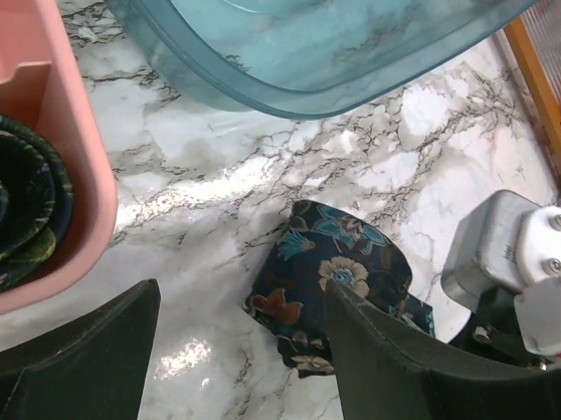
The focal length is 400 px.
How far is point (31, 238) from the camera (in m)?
0.109
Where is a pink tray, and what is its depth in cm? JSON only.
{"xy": [2, 53], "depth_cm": 16.8}
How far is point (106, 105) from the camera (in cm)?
19.8
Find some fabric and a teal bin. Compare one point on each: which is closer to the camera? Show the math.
Fabric: pixel (326, 244), depth ≈ 21.0 cm
Teal bin: pixel (299, 56), depth ≈ 26.5 cm
Comparison: 21.0 < 26.5
Answer: fabric
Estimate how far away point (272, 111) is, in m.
0.154
